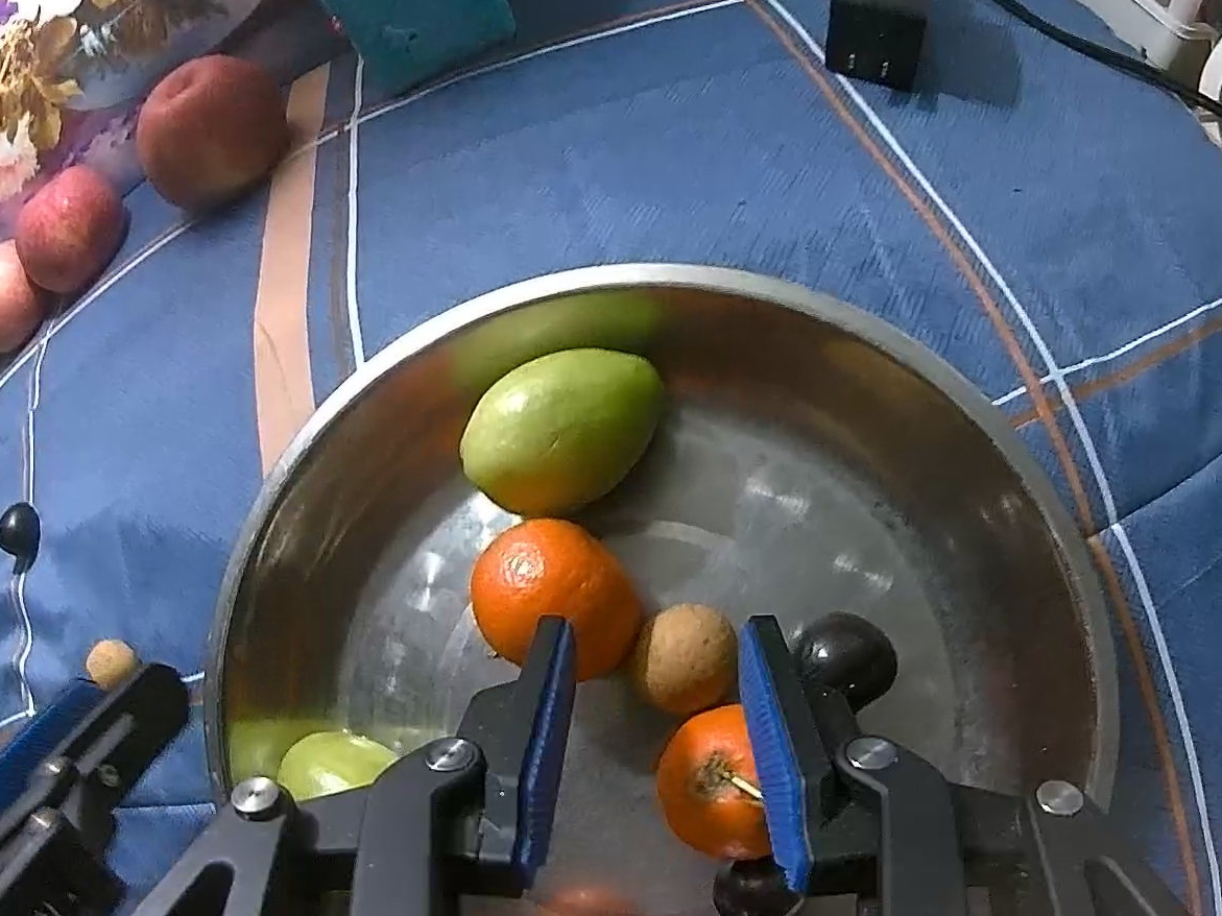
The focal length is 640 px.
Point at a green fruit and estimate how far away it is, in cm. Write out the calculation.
Location: (564, 425)
Endpoints: (491, 498), (634, 355)
Apparent span = √((634 − 491)² + (498 − 355)²) = 202 px
Actual span ≈ 5.0 cm
Distance = focal length × actual span ÷ apparent span = 640 × 5.0 ÷ 202 = 15.8 cm
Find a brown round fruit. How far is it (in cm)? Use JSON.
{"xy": [216, 123], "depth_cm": 20.5}
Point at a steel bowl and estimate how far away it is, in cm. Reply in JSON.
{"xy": [819, 466], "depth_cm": 16.8}
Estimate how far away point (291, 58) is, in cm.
26.5
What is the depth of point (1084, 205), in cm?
18.5
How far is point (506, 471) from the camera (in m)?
0.15
